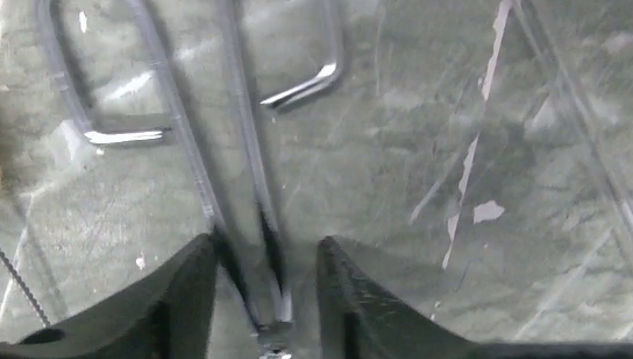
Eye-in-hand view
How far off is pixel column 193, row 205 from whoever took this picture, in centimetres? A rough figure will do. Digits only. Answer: 15
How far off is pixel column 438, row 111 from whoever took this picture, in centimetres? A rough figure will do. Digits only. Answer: 14
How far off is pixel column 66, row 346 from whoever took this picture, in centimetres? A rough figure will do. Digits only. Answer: 7
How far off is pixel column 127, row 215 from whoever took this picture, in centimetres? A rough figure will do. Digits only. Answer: 15
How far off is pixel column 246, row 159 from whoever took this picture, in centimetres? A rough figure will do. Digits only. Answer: 14
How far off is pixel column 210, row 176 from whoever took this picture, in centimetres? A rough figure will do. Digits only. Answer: 14
